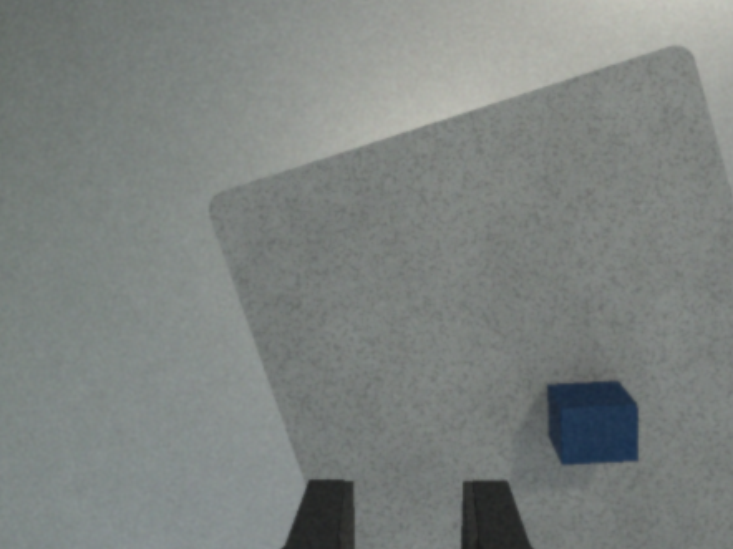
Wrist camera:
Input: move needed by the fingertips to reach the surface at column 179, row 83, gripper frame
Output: 0.131 metres to the left; 0.042 metres up; 0.293 metres forward
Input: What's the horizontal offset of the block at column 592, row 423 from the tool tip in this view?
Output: 0.100 metres to the right
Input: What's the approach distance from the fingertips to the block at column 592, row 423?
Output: 0.225 metres
